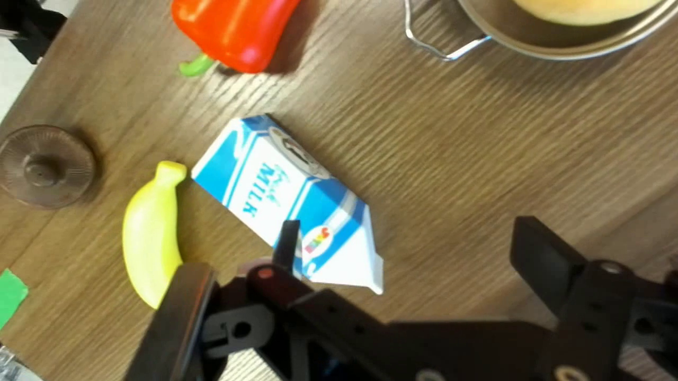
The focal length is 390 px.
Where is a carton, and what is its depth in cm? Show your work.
Location: (296, 203)
Edge pixels: (217, 137), (383, 286)
Size in the image = √((383 - 217)² + (286 - 137)²) = 223 px
True size ≈ 11.1 cm
Depth = focal length · true size / size in the image = 390 · 11.1 / 223 = 19.4 cm
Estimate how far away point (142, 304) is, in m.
0.27
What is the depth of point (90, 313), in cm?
27.8
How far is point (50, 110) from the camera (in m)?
0.24
